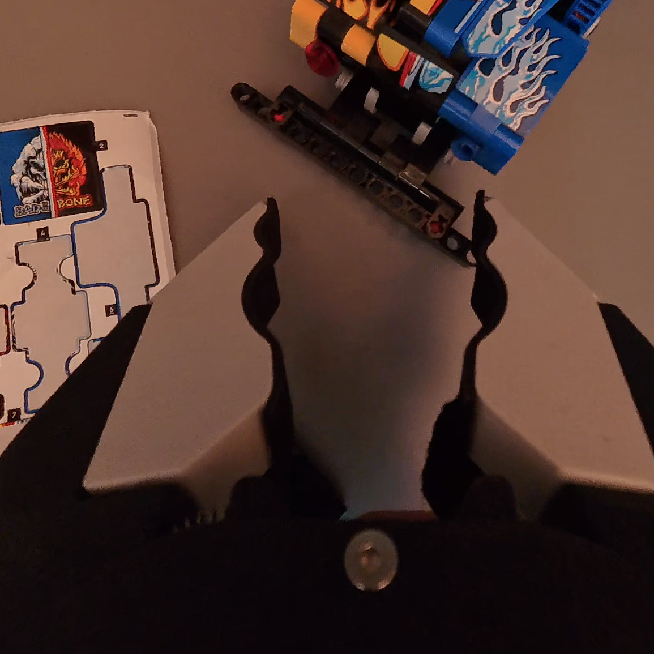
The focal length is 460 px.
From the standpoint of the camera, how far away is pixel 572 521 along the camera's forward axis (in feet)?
0.210

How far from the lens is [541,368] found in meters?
0.076

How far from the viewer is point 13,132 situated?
0.159m

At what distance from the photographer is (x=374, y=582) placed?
5.8 cm

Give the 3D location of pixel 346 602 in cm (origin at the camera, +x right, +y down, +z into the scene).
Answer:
(0.2, 2.7, 5.2)

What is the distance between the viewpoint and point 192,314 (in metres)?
0.091

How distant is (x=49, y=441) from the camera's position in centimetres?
7.4

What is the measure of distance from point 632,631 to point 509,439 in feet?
0.082

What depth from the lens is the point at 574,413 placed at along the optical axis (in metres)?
0.070

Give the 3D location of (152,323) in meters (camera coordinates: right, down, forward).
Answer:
(-0.032, -0.002, 0.090)

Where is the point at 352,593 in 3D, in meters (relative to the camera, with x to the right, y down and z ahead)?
(0.003, 0.026, 0.053)

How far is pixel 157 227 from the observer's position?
0.527 feet

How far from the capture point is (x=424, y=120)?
0.403ft
